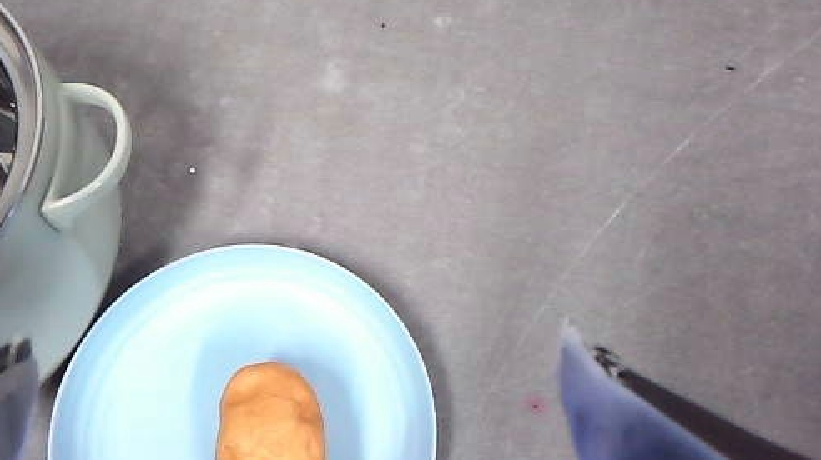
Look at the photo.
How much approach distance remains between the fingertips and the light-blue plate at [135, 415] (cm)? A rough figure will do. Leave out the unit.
23
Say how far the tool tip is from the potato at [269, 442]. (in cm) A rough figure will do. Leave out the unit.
23
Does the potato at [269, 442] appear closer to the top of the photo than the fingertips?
no
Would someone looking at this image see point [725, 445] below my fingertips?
yes
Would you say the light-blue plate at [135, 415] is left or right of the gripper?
left
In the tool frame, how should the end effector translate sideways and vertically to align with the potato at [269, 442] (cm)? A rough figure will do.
left 2 and down 15
